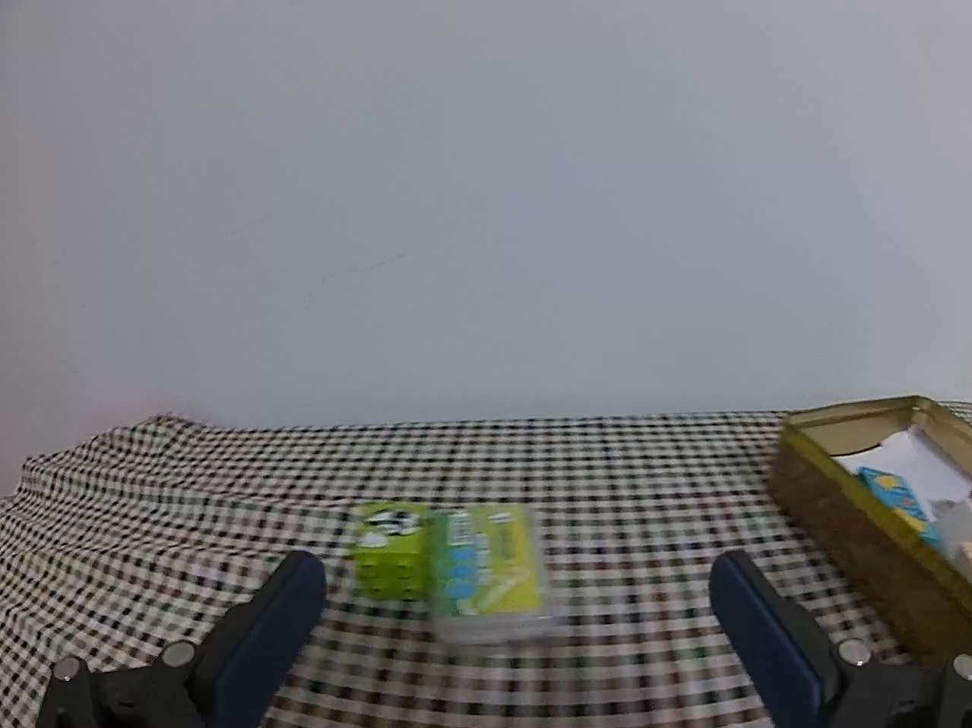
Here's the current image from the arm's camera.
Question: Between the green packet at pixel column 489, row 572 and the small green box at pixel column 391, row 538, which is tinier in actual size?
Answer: the small green box

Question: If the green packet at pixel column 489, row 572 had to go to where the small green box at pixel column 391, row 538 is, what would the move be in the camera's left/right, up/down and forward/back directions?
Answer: left by 0.044 meters, up by 0.010 meters and forward by 0.012 meters

